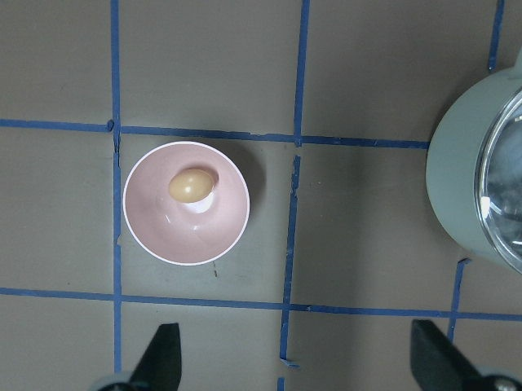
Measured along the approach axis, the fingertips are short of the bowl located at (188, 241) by 32.6 cm.
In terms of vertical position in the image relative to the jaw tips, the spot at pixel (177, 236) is further up.
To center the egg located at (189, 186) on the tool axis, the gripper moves 10.6 cm to the left and 3.6 cm up.
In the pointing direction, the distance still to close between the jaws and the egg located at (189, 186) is 31.4 cm.
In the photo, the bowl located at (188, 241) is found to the left of the gripper.
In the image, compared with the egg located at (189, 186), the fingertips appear lower.
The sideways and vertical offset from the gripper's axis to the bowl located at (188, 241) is 11.2 cm to the left and 3.7 cm down.
